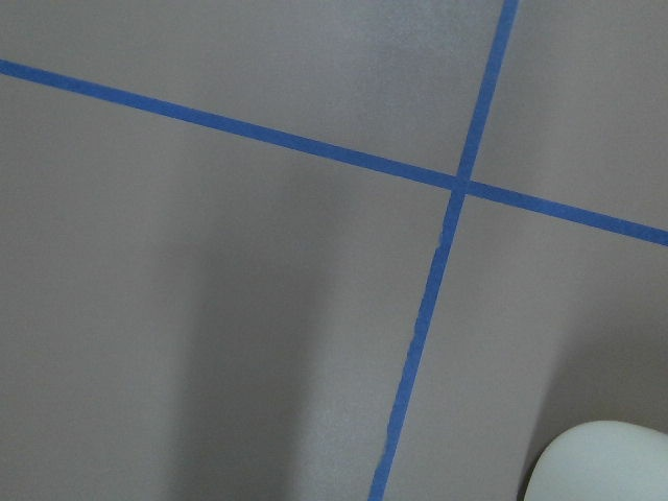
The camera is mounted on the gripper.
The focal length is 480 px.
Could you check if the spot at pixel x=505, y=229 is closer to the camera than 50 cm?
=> yes
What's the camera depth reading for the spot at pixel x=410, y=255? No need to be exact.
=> 34 cm
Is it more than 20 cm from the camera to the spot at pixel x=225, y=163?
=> yes
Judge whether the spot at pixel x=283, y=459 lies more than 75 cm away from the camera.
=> no
